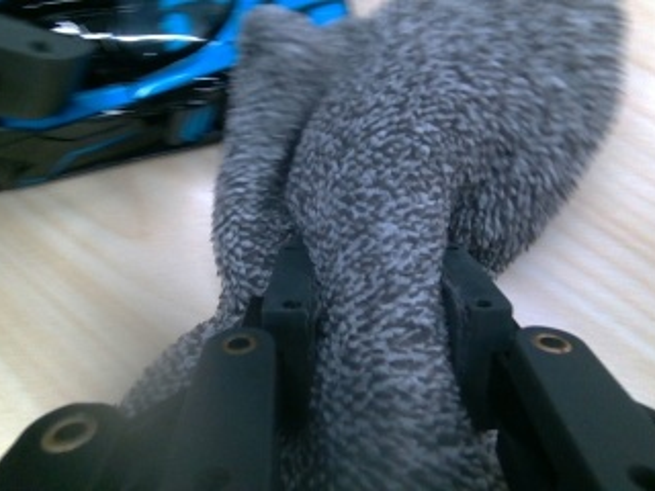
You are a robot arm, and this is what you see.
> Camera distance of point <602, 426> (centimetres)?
It's roughly 5.0 centimetres from the lens.
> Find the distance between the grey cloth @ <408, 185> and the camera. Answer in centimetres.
7.7 centimetres from the camera.
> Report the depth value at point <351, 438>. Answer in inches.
Looks like 2.5 inches.
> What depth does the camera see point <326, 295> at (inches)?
Maybe 3.0 inches.
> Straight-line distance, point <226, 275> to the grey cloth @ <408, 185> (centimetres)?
Approximately 4.3 centimetres.
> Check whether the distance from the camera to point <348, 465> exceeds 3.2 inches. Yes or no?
no
